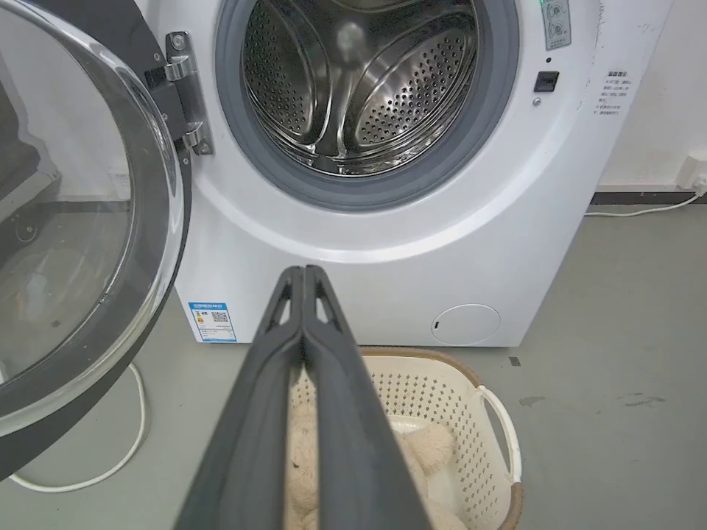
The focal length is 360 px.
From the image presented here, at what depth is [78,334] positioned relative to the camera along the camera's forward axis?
314 millimetres

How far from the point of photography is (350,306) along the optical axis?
60.4 cm

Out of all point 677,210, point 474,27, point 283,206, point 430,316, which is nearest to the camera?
point 474,27

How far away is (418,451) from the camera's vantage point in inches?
19.39

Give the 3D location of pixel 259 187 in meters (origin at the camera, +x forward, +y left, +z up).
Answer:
(0.486, 0.131, 0.107)

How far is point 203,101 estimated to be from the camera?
410mm

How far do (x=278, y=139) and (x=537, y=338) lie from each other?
62.6 cm

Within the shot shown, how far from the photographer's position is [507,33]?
382mm

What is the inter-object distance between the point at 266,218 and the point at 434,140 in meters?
0.254

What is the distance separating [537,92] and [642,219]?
89.6 cm

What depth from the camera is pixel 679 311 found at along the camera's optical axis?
0.811 m

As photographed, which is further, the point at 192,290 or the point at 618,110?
the point at 192,290

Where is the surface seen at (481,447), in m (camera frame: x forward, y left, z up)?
(0.475, -0.160, -0.231)

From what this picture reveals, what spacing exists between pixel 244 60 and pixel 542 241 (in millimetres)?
463

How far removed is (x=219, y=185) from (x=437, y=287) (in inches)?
14.32

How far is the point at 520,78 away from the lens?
0.413m

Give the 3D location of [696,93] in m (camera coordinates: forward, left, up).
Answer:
(0.936, -0.861, 0.431)

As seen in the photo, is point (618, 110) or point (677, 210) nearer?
point (618, 110)

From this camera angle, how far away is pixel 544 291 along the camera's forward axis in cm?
60.0

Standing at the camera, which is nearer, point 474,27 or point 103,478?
point 474,27

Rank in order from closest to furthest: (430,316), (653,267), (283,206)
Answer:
(283,206) < (430,316) < (653,267)

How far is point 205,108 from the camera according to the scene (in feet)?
1.360

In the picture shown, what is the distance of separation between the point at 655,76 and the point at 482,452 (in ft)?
3.277
